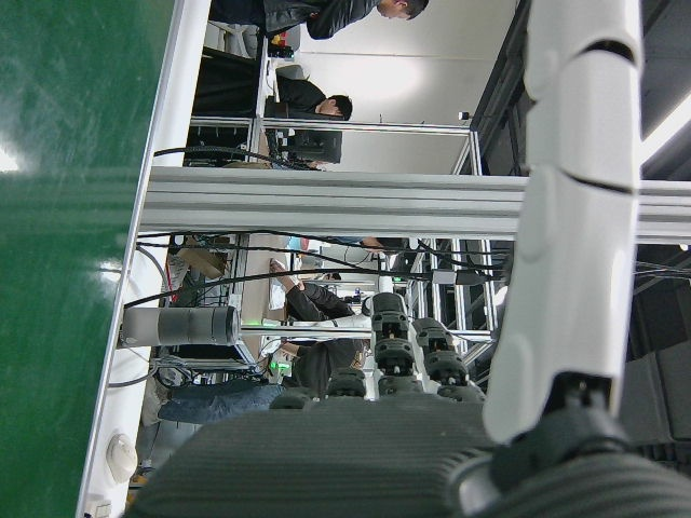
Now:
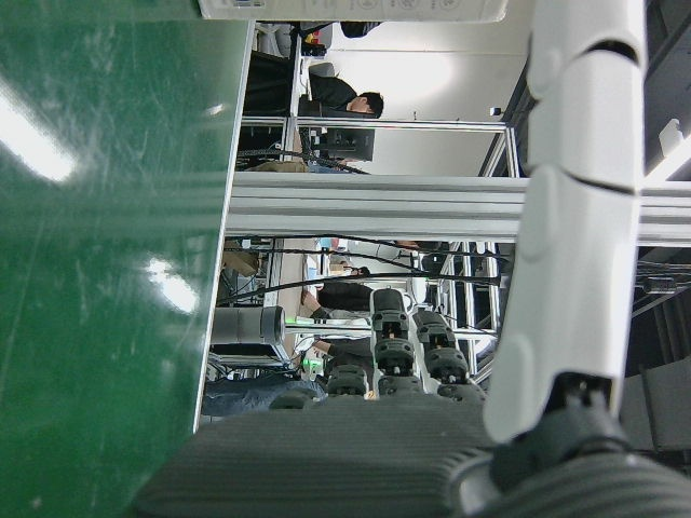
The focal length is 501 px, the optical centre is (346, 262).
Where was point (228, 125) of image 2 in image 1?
[143, 116]
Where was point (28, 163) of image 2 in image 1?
out of view
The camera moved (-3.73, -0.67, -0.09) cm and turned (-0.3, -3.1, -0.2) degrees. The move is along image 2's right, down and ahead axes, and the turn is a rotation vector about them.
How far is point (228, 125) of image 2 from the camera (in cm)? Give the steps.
Match in image 1: (143, 116)
Lens distortion: small
Corrected for the turn = (143, 116) rotated by (0.3, 3.1, 0.2) degrees = (174, 115)
Parallax in x = 174 - 228 = -54 px
Pixels from centre = 174 - 346 = -172 px
Depth = (focal length * move right - pixels from centre * move ahead) / parallax = (501 * (-3.73) - (-172) * (-0.09)) / (-54) = (-1868.73 - 15.48) / (-54) = -1884.21 / (-54) = 34.9 cm
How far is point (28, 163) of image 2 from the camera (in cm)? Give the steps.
Match in image 1: out of view, so can't triangulate
Depth: about 14.3 cm
